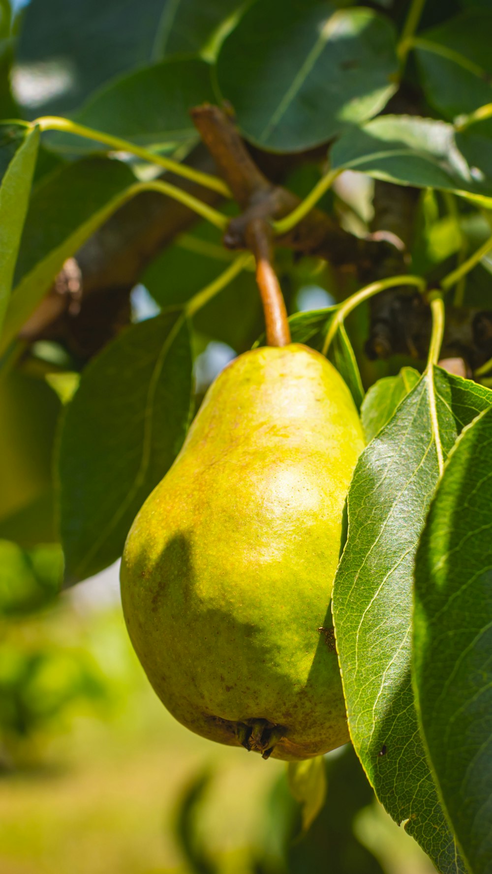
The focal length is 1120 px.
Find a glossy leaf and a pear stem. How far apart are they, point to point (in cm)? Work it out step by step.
Glossy leaf: at (388, 598), depth: about 22.1 cm
Pear stem: at (268, 283), depth: about 27.5 cm
Gap in the image plane: about 7.3 cm
Depth gap = 27.5 - 22.1 = 5.4 cm
Distance = sqrt(gap in the image plane^2 + depth gap^2) = sqrt(7.3^2 + 5.4^2) = 9.1 cm
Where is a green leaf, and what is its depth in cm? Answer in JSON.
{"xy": [122, 437], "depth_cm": 31.1}
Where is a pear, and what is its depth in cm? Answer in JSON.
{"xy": [250, 557], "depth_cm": 21.8}
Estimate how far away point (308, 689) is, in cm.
21.9
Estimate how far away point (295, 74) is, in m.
0.328
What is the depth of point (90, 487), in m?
0.311
